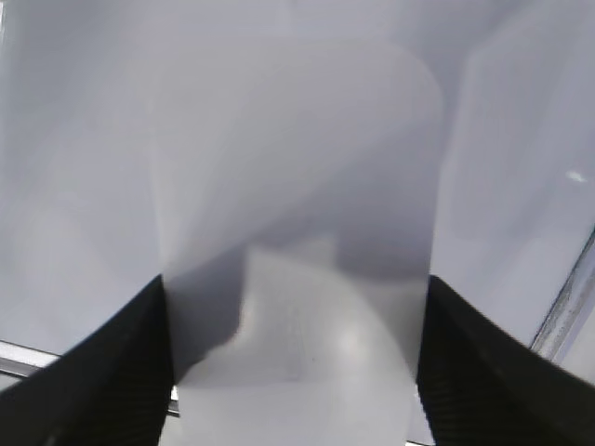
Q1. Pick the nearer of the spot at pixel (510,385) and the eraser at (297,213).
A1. the spot at pixel (510,385)

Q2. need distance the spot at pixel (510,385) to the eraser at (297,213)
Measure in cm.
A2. around 5.0 cm

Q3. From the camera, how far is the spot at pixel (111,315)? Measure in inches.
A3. around 9.6 in

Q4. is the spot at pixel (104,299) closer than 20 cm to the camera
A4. no

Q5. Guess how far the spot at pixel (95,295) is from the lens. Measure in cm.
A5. around 24.0 cm

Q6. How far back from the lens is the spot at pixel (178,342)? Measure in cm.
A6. around 10.9 cm

